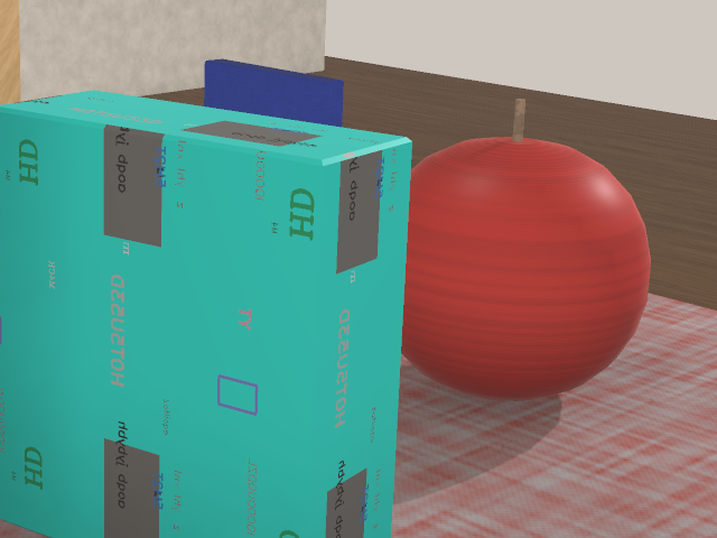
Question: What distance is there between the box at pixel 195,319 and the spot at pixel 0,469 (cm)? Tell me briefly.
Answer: It comes to 6.3 centimeters.

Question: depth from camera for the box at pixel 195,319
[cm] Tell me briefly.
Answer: About 25.8 centimeters.

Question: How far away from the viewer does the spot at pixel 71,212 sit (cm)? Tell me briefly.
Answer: It's roughly 26.9 centimeters from the lens.

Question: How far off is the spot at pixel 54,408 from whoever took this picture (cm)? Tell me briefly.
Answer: Approximately 28.1 centimeters.

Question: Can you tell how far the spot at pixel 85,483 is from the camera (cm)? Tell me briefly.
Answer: About 28.1 centimeters from the camera.

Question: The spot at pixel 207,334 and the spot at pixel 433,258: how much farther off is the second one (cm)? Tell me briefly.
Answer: Estimated 9.1 centimeters.

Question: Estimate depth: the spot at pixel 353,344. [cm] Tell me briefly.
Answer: Roughly 25.6 centimeters.

